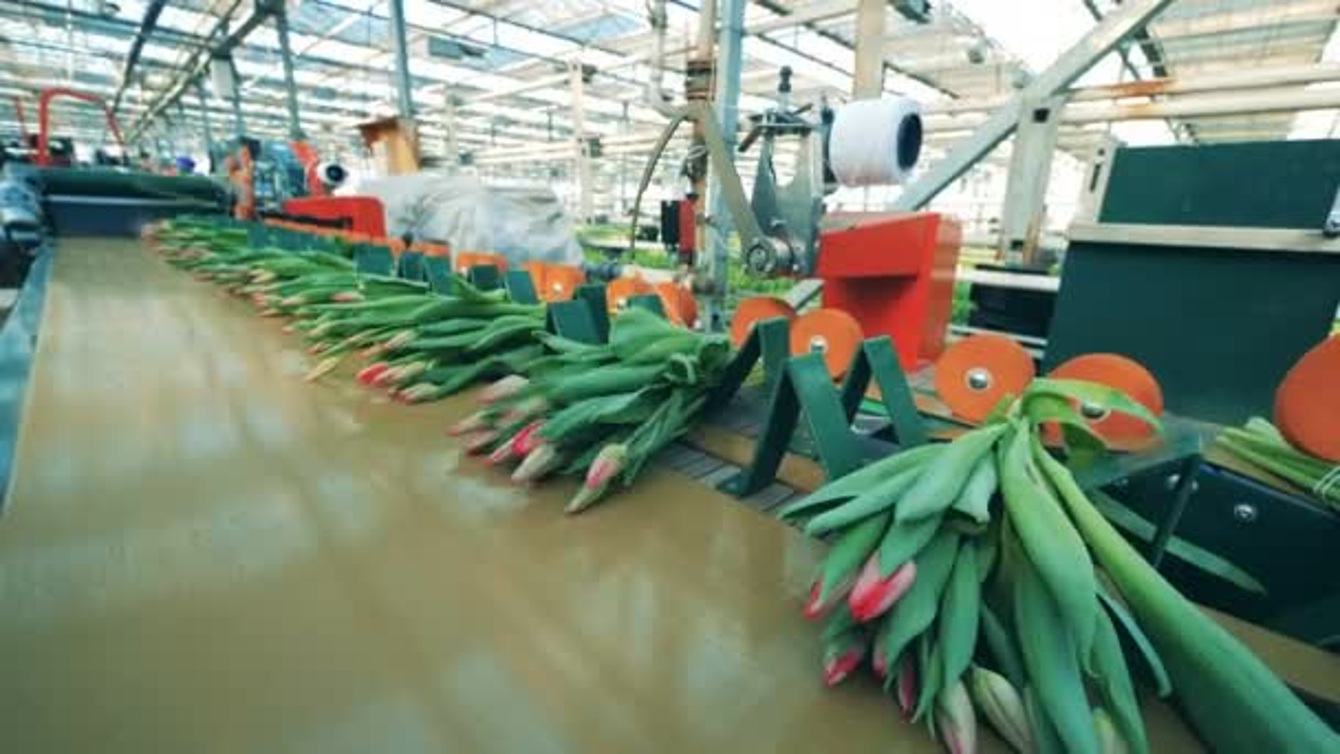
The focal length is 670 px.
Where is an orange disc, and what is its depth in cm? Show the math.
Location: (1122, 382)
Endpoints: (1087, 353), (1149, 442)
Size in the image = √((1149 − 1087)² + (442 − 353)²) = 108 px
Actual size ≈ 10.6 cm
Depth = focal length × actual size / size in the image = 670 × 10.6 / 108 = 65.8 cm
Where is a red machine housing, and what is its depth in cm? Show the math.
Location: (893, 276)
Endpoints: (840, 212), (944, 345)
Size in the image = √((944 − 840)² + (345 − 212)²) = 169 px
Actual size ≈ 26.8 cm
Depth = focal length × actual size / size in the image = 670 × 26.8 / 169 = 106.2 cm
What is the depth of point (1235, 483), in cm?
70.1
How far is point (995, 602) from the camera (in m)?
0.48
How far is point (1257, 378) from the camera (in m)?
0.97
